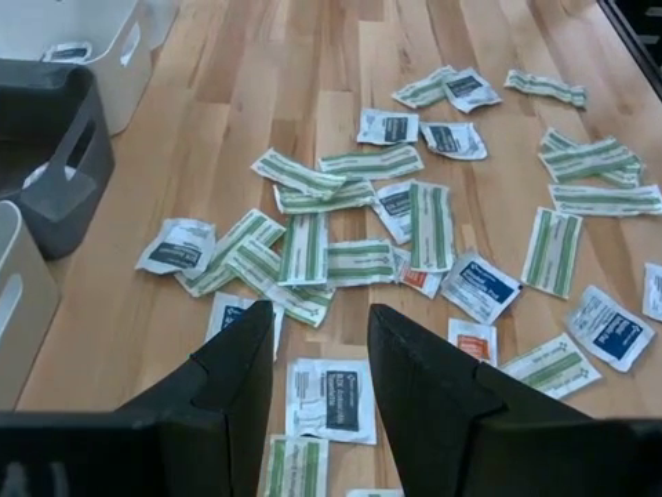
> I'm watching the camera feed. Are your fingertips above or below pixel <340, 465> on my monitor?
above
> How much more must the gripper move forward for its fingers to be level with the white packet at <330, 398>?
13.5 centimeters
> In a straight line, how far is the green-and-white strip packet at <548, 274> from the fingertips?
29.4 centimeters
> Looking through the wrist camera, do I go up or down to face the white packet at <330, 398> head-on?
down
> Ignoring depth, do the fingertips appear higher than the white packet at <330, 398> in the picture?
yes
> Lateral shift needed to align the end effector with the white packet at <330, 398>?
right 1.6 centimeters
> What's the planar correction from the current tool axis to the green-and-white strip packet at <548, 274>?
right 18.6 centimeters, down 7.5 centimeters
